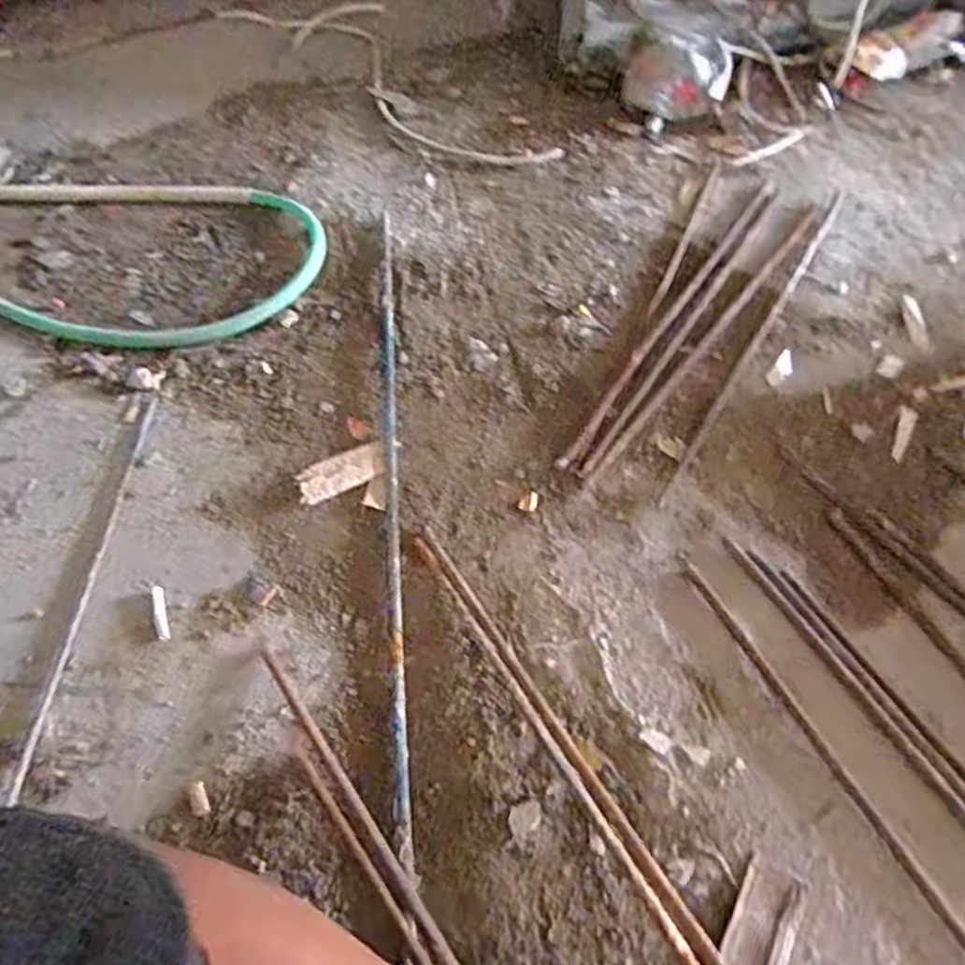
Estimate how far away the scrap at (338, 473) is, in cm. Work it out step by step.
Edges: (297, 492), (382, 456)
Physical size: about 9.3 cm
Size in the image = sqrt((382 - 297)^2 + (492 - 456)^2) = 92 px
Focal length: about 700 px
Depth = focal length * physical size / size in the image = 700 * 9.3 / 92 = 70.8 cm
